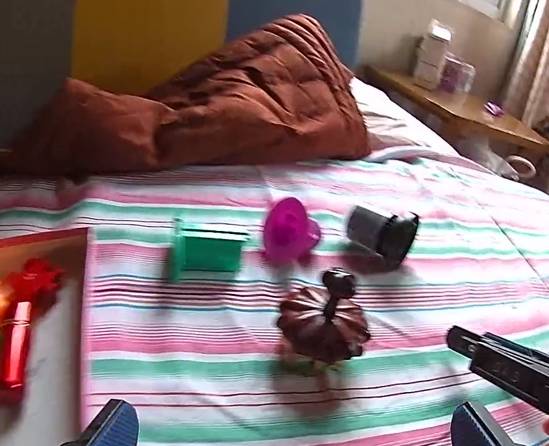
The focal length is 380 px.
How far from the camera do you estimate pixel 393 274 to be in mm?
345

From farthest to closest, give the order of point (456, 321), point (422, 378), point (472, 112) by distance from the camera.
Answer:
point (472, 112), point (456, 321), point (422, 378)

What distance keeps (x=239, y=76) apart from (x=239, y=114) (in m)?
0.148

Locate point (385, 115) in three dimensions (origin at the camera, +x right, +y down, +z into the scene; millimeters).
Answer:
(209, -214, 689)

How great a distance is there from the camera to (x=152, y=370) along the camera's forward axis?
215 millimetres

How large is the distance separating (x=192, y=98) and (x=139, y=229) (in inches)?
10.96

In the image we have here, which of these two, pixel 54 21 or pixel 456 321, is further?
pixel 54 21

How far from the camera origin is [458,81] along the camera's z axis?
127.4 cm

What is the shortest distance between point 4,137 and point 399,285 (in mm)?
1001

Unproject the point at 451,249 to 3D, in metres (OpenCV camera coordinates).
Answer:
(0.203, 0.025, 0.399)

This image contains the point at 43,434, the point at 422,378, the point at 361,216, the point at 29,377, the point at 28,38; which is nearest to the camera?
the point at 43,434

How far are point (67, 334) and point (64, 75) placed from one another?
0.826m

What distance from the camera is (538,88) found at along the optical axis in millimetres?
1289

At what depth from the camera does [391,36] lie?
4.204ft

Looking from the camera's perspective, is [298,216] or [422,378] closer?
[422,378]

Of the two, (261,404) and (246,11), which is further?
(246,11)

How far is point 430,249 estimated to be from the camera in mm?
393

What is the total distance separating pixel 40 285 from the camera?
23.4 cm

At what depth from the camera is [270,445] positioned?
0.187m

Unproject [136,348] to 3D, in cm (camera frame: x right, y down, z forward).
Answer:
(-9.3, 8.0, 22.7)

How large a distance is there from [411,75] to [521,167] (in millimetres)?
540

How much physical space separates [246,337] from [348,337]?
73 millimetres

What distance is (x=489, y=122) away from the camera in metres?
0.974
